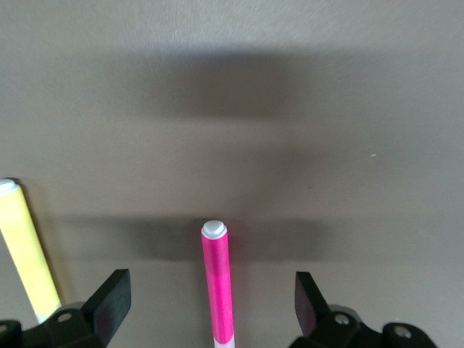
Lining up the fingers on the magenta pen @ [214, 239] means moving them 0.0 in to the left and 0.8 in up.
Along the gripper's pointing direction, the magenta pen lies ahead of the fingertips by 0.3 in.
